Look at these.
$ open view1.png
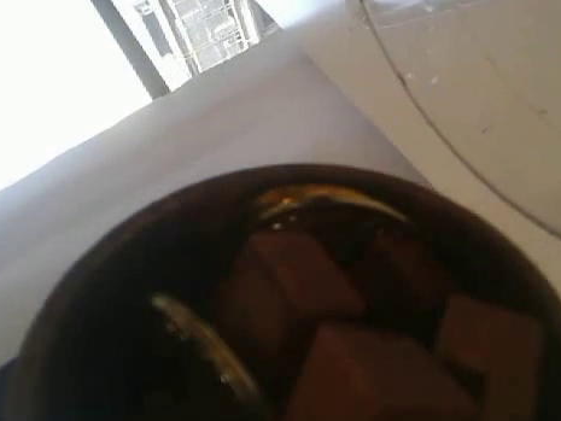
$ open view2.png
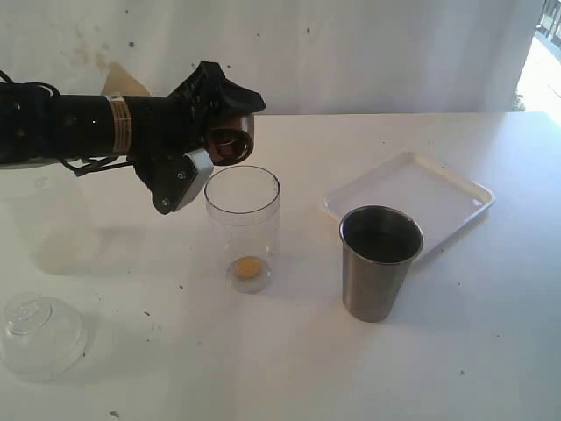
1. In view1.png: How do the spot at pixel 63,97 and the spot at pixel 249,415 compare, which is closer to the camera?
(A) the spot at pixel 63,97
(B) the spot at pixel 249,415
B
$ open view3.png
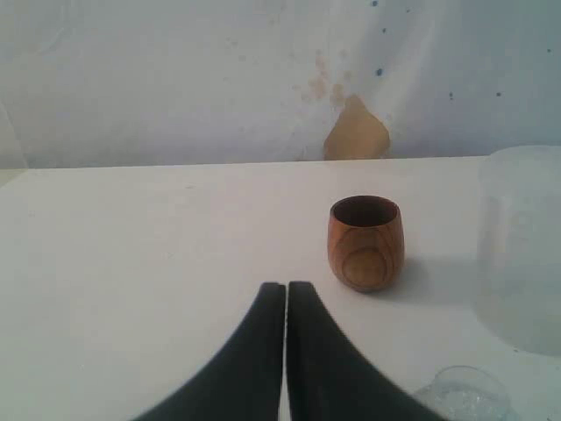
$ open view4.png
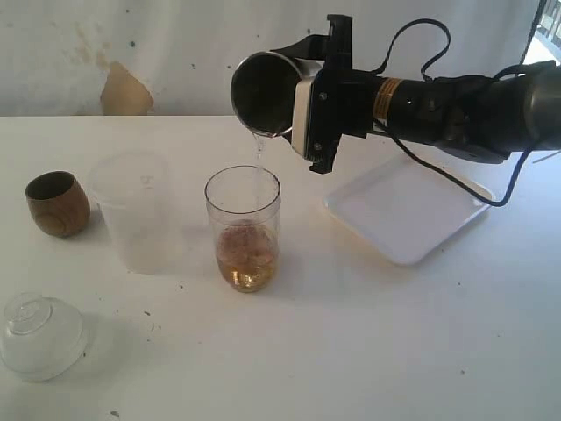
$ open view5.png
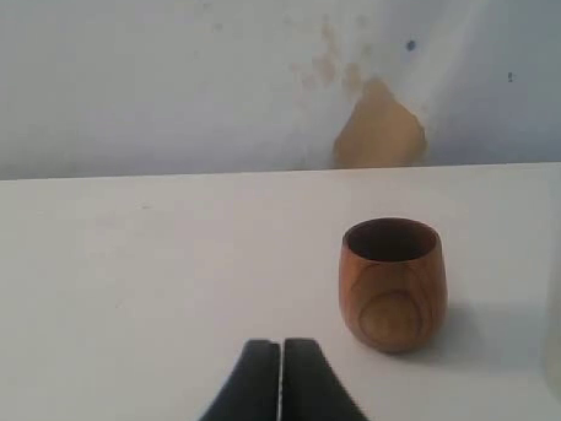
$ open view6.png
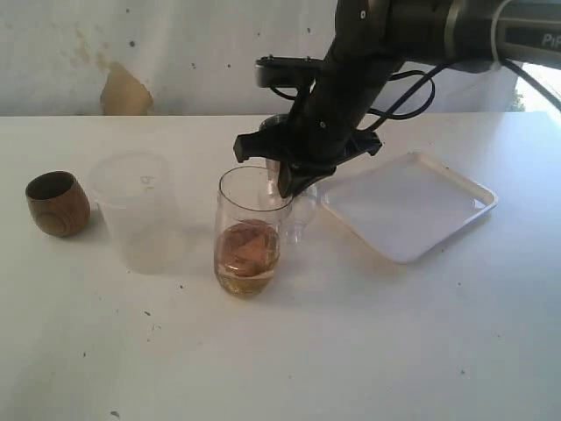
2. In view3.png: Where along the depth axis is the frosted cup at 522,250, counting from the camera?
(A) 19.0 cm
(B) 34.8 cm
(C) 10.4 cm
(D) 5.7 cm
B
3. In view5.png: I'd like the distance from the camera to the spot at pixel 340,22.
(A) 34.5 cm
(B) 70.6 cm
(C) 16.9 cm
B
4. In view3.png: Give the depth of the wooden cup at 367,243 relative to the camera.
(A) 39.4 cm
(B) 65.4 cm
A
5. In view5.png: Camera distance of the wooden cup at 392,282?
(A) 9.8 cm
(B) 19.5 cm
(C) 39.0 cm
C
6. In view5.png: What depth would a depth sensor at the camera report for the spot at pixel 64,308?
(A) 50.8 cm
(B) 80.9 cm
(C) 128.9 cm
A
